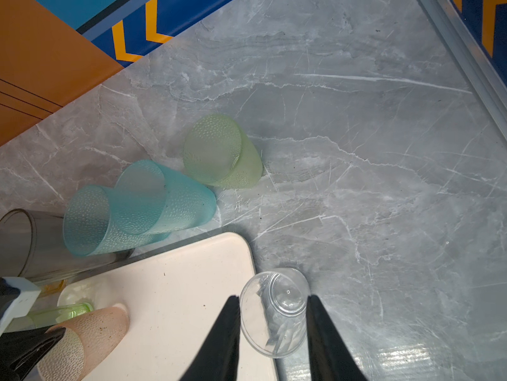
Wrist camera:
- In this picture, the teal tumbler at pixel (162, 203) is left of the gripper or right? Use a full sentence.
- Compared with the jaws, the teal tumbler at pixel (162, 203) is off to the left.
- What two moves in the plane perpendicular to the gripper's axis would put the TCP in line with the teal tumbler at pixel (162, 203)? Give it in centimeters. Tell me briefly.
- The gripper should go 11.9 cm left and 3.1 cm down.
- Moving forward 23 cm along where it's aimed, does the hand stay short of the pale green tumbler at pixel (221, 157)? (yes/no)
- no
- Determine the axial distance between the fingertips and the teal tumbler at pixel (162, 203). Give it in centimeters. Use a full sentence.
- In the gripper's forward direction, the gap from the tips to the teal tumbler at pixel (162, 203) measures 13.4 cm.
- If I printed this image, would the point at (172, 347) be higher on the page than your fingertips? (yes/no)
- No.
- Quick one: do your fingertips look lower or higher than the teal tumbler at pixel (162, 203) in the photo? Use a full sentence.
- The fingertips are lower in the photo.
